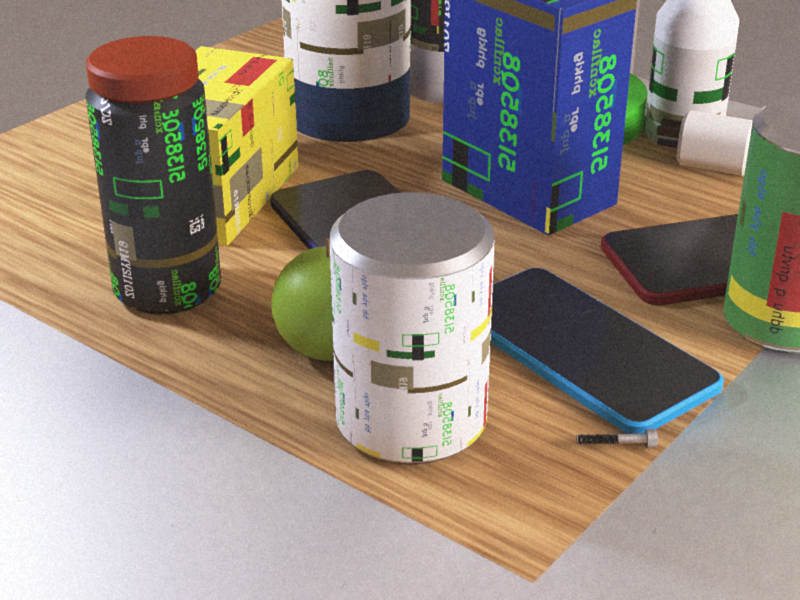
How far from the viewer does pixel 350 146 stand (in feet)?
3.00

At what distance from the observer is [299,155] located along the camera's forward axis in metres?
0.90

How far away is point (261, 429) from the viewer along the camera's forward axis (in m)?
0.65

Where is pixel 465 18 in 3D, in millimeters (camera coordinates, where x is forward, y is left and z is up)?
(796, -39, 169)

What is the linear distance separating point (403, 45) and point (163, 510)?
42.2 centimetres

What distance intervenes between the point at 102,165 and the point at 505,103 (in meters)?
0.25

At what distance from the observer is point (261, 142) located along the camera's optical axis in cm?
82.0

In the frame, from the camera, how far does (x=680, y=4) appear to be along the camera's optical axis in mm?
868

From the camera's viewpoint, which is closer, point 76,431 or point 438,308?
point 438,308

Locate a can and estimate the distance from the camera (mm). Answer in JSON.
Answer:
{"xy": [411, 325], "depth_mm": 579}

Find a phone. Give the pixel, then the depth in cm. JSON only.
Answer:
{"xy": [596, 353], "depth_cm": 68.9}

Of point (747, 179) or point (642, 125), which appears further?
point (642, 125)

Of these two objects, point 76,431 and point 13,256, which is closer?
point 76,431

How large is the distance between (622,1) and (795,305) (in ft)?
0.67

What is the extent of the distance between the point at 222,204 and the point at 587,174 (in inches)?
8.71

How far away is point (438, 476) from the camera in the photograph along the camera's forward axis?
2.032 feet

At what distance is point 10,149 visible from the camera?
0.91 m

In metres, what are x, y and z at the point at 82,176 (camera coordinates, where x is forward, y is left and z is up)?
(0.877, 0.210, 0.082)

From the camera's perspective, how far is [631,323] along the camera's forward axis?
28.06 inches
